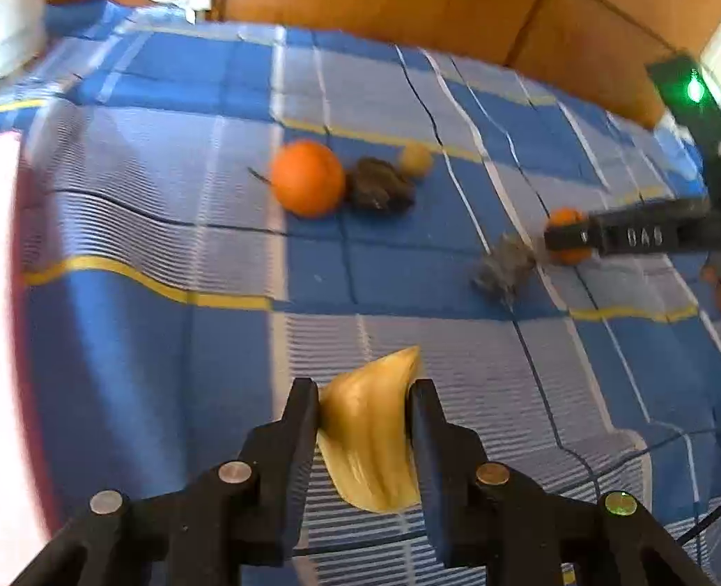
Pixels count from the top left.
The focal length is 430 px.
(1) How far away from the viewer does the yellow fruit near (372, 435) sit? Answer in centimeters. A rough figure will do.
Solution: Approximately 11 centimeters
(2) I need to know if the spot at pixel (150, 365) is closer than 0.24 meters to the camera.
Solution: Yes
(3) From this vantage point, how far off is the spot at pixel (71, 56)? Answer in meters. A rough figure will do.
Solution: Approximately 0.29 meters
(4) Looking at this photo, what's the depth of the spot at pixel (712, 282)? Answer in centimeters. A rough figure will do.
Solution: Approximately 19 centimeters
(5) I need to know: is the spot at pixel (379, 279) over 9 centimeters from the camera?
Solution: Yes
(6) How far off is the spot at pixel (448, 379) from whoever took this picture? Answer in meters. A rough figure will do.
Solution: Approximately 0.20 meters
